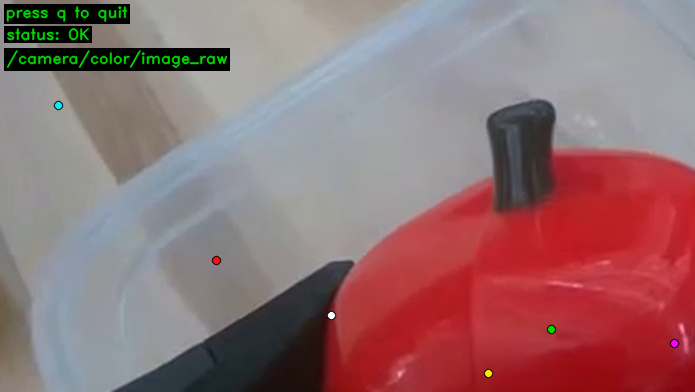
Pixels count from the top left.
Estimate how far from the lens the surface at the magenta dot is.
Approx. 0.058 meters.
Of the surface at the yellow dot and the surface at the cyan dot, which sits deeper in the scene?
The surface at the cyan dot.
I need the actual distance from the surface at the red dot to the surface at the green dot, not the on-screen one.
Approx. 0.177 meters.
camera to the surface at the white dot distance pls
Approx. 0.087 meters.
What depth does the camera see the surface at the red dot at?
Approx. 0.226 meters.
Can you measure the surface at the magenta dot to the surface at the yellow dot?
Approx. 0.018 meters.
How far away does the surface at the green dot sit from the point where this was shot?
Approx. 0.061 meters.
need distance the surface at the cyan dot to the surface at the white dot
Approx. 0.220 meters.
